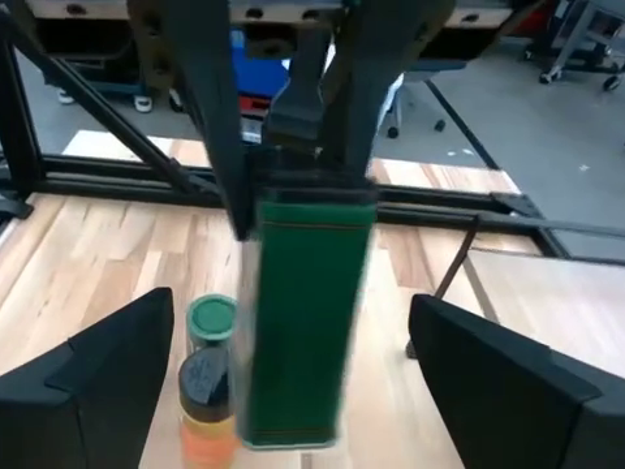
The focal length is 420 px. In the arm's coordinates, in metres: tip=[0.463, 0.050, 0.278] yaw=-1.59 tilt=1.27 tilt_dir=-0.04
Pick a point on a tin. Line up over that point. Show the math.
Tin: pixel (311, 319)
Where the gripper would land: (295, 309)
Error right in the picture ≈ 0.004 m
Error up in the picture ≈ -0.003 m
Picture right, in the arm's axes = (cos(yaw), sin(yaw)) = (cos(-1.59), sin(-1.59)) = (-0.019, -1.000)
Picture up, in the arm's axes = (-sin(yaw), cos(yaw)) = (1.000, -0.019)
Move = error right × picture right + error up × picture up = 0.004 × (-0.019, -1.000) + (-0.003) × (1.000, -0.019) = (-0.003, -0.004) m
Target = tip + move = (0.463, 0.050) + (-0.003, -0.004) = (0.460, 0.046) m
Distance to move = √((-0.003)² + (-0.004)²) = 0.005 m
Lined up before the move (within 0.02 m)? 0.005 < 0.02, so yes
